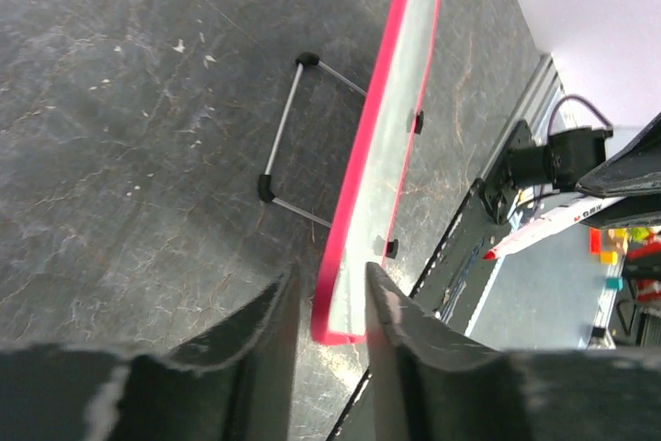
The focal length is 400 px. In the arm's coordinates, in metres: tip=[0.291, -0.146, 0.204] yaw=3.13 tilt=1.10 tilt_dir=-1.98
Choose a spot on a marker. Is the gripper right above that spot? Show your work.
Marker: at (546, 227)
Going straight down, the gripper lands at: (330, 271)
Offset right in the picture ≈ 0.087 m
Offset up in the picture ≈ 0.018 m
Picture right, in the arm's axes = (cos(yaw), sin(yaw)) = (cos(3.13), sin(3.13)) = (-1.000, 0.012)
Picture up, in the arm's axes = (-sin(yaw), cos(yaw)) = (-0.012, -1.000)
Move = offset right × picture right + offset up × picture up = 0.087 × (-1.000, 0.012) + 0.018 × (-0.012, -1.000) = (-0.087, -0.017) m
New position = tip + move = (0.291, -0.146) + (-0.087, -0.017) = (0.204, -0.163) m
Distance to move = √((-0.087)² + (-0.017)²) = 0.089 m
Lined up (within 0.02 m)? 0.089 ≥ 0.02, so no
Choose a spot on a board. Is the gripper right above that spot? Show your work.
Board: at (376, 139)
Going straight down, the gripper lands at: (330, 271)
Offset right in the picture ≈ 0.019 m
Offset up in the picture ≈ 0.053 m
Picture right, in the arm's axes = (cos(yaw), sin(yaw)) = (cos(3.13), sin(3.13)) = (-1.000, 0.012)
Picture up, in the arm's axes = (-sin(yaw), cos(yaw)) = (-0.012, -1.000)
Move = offset right × picture right + offset up × picture up = 0.019 × (-1.000, 0.012) + 0.053 × (-0.012, -1.000) = (-0.020, -0.053) m
New position = tip + move = (0.291, -0.146) + (-0.020, -0.053) = (0.271, -0.199) m
Distance to move = √((-0.020)² + (-0.053)²) = 0.057 m
Lined up (within 0.02 m)? 0.057 ≥ 0.02, so no
